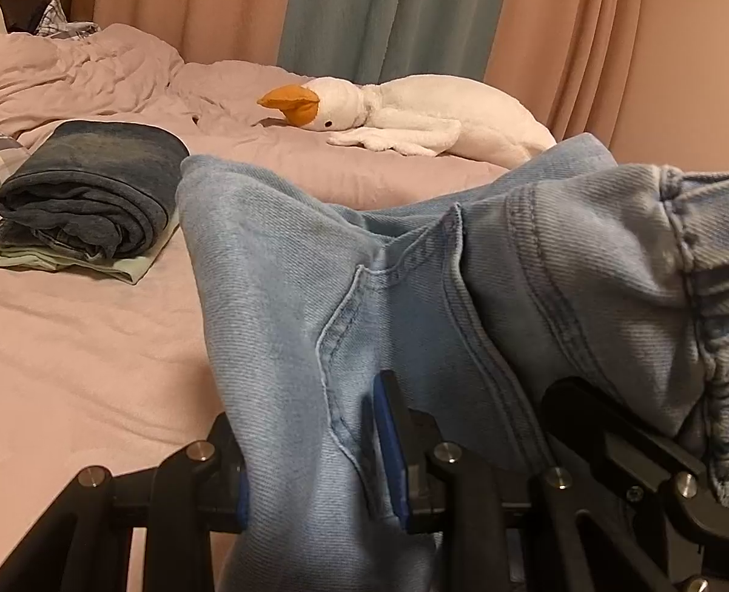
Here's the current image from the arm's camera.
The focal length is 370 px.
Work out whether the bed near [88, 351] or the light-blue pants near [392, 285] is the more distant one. That would be the bed.
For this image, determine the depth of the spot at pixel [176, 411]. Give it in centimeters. Its depth is about 23.2 cm.
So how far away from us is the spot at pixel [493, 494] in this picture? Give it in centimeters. The depth is 7.0 cm.
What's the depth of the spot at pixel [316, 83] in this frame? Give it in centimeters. About 66.7 cm from the camera.
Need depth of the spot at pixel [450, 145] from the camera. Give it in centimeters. Somewhere near 66.1 cm.
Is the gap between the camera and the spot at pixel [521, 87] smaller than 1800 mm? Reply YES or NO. YES
